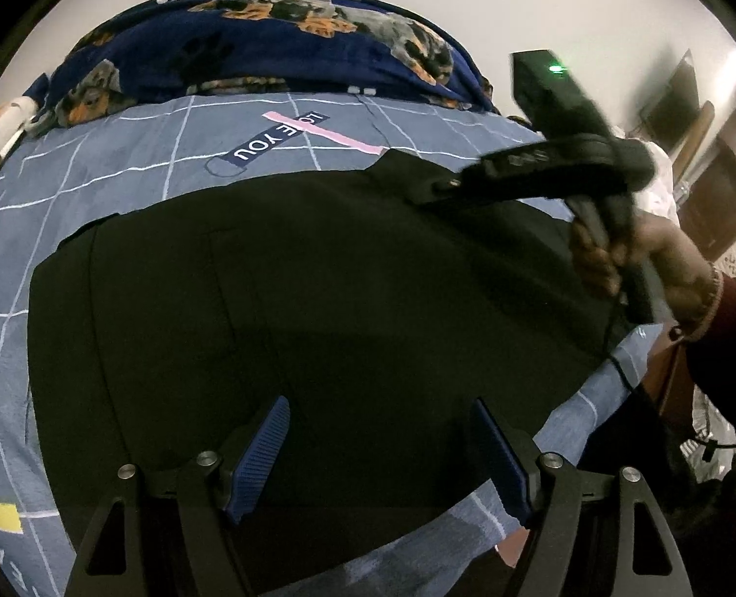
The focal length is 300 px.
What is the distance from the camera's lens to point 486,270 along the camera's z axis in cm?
19.6

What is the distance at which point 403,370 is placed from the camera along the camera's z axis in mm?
136

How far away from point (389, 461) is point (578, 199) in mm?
198

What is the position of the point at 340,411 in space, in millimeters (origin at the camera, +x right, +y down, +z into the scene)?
(-12, 47, 119)

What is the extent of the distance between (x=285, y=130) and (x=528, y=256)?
253 millimetres

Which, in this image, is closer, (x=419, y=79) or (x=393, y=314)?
(x=393, y=314)

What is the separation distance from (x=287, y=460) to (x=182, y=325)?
0.235 ft

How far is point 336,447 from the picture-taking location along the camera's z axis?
0.360ft

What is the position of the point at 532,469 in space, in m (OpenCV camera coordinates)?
(0.045, 0.046, 0.064)

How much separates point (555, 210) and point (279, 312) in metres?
0.402

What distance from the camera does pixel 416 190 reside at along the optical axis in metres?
0.220

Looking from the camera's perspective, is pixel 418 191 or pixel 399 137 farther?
pixel 399 137

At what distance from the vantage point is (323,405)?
11.9cm

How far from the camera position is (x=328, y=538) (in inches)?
3.35

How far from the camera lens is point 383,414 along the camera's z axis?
122 millimetres

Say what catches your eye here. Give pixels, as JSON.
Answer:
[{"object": "navy floral blanket", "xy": [260, 47]}, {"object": "blue grid-patterned bedsheet", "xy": [133, 149]}]

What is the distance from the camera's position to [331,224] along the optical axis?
0.554 ft

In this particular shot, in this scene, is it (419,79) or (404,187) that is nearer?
(404,187)
